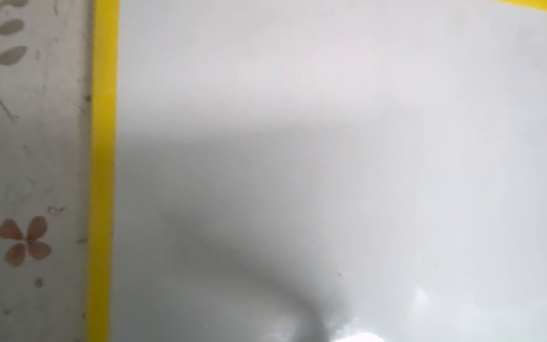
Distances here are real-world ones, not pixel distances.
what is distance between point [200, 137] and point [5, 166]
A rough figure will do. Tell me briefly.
49 mm
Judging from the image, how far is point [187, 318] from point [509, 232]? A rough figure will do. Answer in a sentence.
I'd say 114 mm.
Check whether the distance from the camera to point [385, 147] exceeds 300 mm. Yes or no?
No
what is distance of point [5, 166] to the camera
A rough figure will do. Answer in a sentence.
Its depth is about 82 mm.
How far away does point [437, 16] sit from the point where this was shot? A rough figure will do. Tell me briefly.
Roughly 126 mm.
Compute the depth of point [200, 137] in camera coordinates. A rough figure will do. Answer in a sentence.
I'd say 99 mm.
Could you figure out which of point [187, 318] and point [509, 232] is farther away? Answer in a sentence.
It would be point [509, 232].
